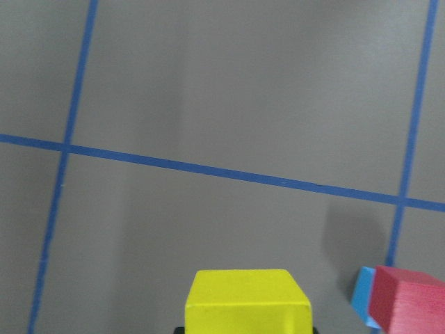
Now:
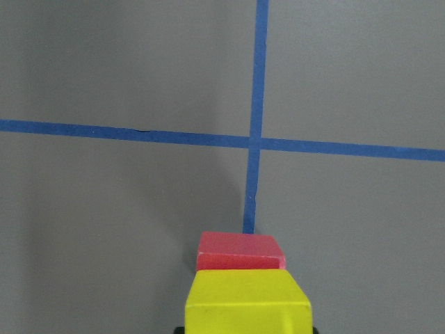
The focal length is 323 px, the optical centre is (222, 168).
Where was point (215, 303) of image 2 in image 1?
moved
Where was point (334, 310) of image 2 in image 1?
out of view
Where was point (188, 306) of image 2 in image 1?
moved
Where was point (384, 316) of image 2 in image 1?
out of view
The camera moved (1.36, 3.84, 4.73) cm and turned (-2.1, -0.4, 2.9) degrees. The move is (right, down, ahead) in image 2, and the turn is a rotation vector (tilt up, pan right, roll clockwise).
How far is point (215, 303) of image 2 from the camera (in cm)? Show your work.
Same point in image 1: it moved, so can't triangulate
Depth ≈ 14.6 cm
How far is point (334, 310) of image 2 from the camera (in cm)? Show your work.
Same point in image 1: out of view, so can't triangulate
Depth ≈ 28.3 cm
